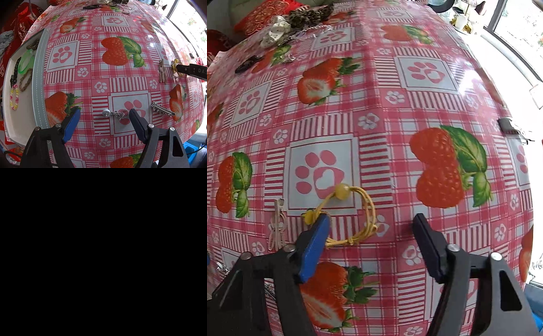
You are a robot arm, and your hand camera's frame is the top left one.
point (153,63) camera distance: 0.140 metres.
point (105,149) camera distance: 0.108 metres.
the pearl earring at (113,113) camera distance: 0.120 metres.
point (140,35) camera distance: 0.158 metres.
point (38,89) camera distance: 0.107 metres.
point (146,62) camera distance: 0.140 metres.
